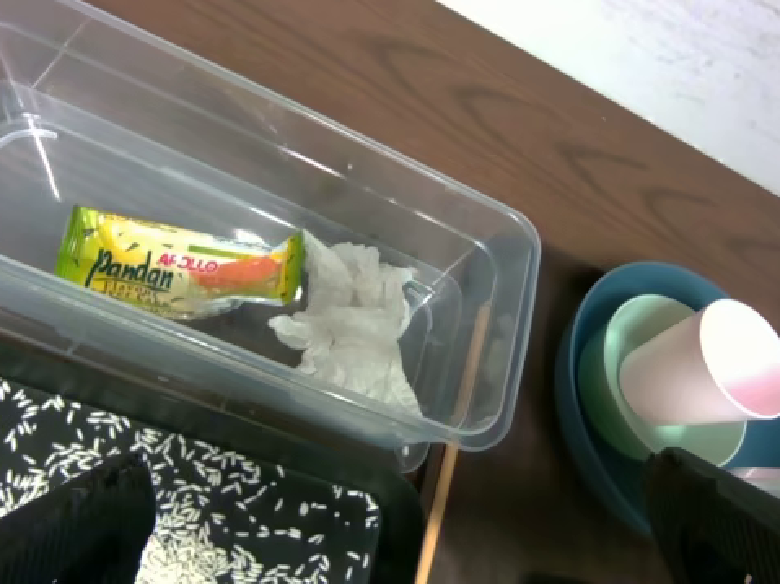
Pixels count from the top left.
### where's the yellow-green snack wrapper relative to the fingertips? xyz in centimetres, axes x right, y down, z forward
(-12.3, -4.5, 20.9)

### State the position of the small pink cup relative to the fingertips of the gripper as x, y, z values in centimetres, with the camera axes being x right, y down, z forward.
(19.1, 1.7, 22.4)

